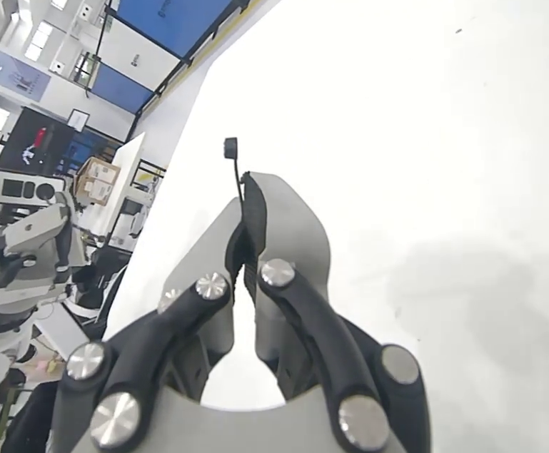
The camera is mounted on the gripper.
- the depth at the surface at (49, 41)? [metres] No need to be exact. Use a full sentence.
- The surface at (49, 41) has a depth from the camera of 4.69 m.
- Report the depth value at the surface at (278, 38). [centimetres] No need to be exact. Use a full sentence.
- Relative to the camera, the surface at (278, 38) sits at a depth of 42 cm.
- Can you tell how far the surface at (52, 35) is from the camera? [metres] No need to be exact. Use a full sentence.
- The surface at (52, 35) lies at roughly 4.69 m from the camera.
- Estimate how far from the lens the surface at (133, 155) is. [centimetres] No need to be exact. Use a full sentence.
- The distance from the camera to the surface at (133, 155) is 151 cm.
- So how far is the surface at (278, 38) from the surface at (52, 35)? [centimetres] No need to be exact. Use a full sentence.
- The estimated distance from the surface at (52, 35) to the surface at (278, 38) is 627 cm.
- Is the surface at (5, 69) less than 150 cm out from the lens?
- No
